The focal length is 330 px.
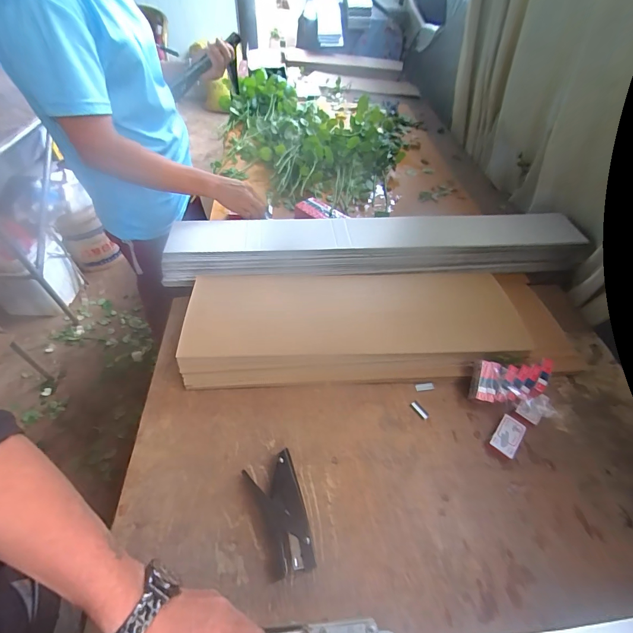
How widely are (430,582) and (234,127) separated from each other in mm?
1427

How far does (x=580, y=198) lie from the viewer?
83.4cm

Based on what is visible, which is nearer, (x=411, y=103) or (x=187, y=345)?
(x=187, y=345)

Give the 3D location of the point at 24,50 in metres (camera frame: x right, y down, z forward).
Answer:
(-0.479, -0.436, 0.548)

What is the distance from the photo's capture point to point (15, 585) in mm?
340

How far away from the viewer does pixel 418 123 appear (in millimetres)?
1390

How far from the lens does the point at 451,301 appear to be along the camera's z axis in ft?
2.273

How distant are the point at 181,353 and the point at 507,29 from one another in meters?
1.319

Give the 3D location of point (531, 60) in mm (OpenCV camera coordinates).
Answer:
(599, -713, 930)

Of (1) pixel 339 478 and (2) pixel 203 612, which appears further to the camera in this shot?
(1) pixel 339 478

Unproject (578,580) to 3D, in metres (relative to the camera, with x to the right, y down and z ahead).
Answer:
(0.354, 0.357, 0.452)

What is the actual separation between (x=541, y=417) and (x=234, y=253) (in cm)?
66.3

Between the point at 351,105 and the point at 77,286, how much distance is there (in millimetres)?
1501

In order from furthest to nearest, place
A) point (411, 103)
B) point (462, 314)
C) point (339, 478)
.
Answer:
point (411, 103)
point (462, 314)
point (339, 478)

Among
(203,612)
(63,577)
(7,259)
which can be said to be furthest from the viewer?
(7,259)

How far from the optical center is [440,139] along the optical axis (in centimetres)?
132.3

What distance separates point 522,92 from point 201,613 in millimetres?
1381

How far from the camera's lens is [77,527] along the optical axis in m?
0.299

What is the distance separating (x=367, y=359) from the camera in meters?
0.606

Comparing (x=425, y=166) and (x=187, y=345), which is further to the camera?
(x=425, y=166)

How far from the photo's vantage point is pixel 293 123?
1.174 metres

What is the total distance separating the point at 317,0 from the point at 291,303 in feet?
8.152

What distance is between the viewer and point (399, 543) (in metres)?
0.457
